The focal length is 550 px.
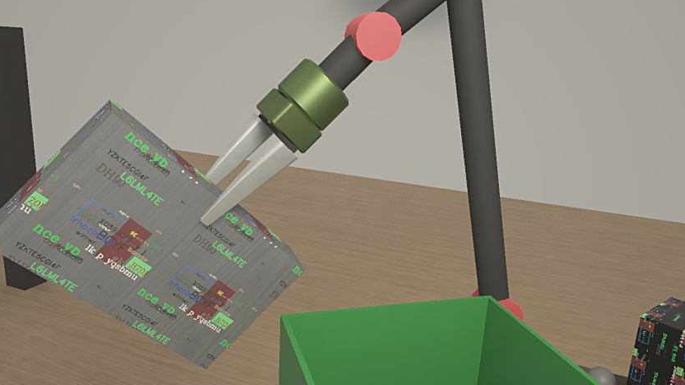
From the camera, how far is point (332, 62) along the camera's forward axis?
0.604 metres

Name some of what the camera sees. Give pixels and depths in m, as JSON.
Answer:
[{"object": "box", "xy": [144, 239], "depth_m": 0.580}]

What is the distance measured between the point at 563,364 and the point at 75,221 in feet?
1.646

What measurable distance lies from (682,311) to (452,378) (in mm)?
311

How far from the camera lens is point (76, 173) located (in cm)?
52.8

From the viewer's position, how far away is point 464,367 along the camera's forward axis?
679 mm

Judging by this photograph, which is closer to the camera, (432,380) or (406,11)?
(406,11)

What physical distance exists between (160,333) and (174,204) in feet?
0.532

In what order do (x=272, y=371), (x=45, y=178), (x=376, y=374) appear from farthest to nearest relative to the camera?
(x=272, y=371)
(x=376, y=374)
(x=45, y=178)

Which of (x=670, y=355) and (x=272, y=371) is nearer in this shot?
(x=670, y=355)

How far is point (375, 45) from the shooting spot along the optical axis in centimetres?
59.7

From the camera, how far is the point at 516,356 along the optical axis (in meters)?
0.609

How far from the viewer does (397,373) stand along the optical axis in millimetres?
652

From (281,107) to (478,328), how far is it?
35.7 cm

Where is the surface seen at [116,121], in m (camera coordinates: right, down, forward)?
(-0.215, -0.067, 0.524)

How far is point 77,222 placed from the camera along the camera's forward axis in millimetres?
546

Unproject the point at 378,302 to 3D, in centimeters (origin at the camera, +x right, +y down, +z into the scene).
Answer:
(18.0, 55.8, 276.4)

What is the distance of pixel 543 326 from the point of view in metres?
2.602
